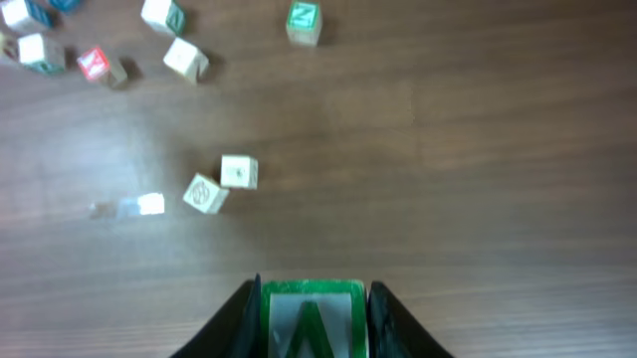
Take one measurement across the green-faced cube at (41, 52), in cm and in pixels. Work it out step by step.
Real span: about 4.3 cm
Endpoints: (41, 35), (41, 73)
Apparent span = 73 - 35 = 38 px
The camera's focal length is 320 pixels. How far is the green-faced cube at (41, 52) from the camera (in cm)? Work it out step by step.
Distance = focal length * real span / apparent span = 320 * 4.3 / 38 = 36.2 cm
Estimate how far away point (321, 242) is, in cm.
33.3
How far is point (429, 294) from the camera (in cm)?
31.6
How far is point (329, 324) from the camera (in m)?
0.08
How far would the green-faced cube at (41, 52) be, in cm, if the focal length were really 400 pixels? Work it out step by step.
Distance = focal length * real span / apparent span = 400 * 4.3 / 38 = 45.3 cm
